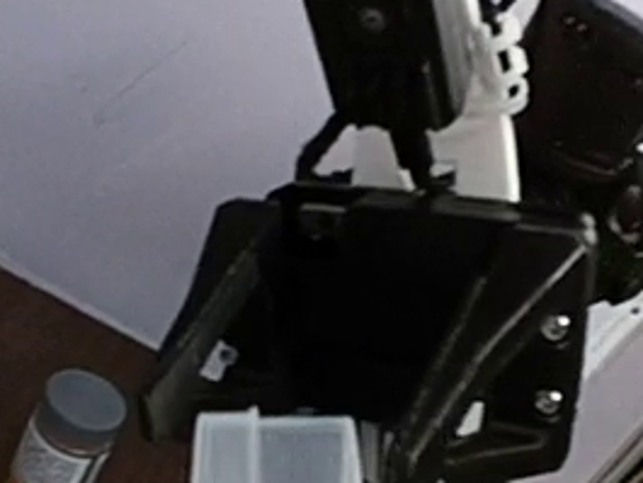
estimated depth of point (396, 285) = 9.0 in
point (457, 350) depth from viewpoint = 6.8 in
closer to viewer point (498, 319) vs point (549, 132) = Point (498, 319)
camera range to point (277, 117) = 28.4 in
